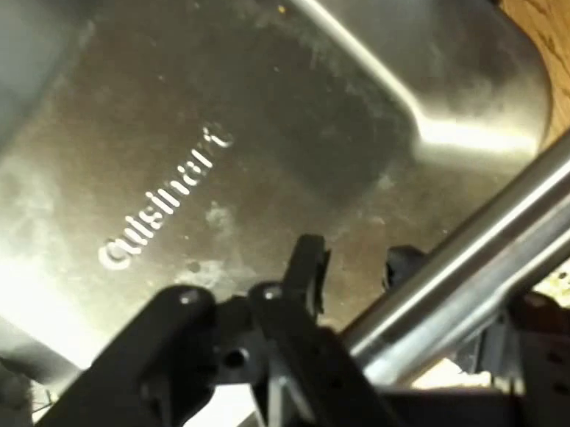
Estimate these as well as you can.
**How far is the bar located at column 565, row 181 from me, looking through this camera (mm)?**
Approximately 112 mm.

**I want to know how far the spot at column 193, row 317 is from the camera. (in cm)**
Approximately 11 cm.

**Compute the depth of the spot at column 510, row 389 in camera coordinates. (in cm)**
Approximately 10 cm.

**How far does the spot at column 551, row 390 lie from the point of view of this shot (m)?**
Approximately 0.09 m.

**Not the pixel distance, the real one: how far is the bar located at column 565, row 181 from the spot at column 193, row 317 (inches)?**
Approximately 3 in.

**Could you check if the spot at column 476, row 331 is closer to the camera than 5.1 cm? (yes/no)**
No.

